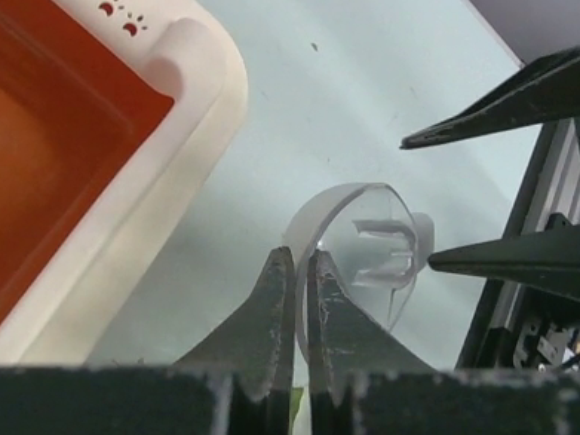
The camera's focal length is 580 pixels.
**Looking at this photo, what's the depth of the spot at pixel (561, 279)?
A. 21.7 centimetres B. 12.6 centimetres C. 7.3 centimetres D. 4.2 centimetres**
A.

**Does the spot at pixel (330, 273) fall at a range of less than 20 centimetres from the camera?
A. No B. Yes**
B.

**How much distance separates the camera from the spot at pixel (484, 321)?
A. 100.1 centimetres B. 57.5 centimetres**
B.

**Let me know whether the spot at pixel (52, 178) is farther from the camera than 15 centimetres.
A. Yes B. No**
A.

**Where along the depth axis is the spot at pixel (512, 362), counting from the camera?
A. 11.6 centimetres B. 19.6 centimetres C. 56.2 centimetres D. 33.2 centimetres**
C.

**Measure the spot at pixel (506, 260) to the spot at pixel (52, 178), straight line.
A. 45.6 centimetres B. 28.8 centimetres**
B.

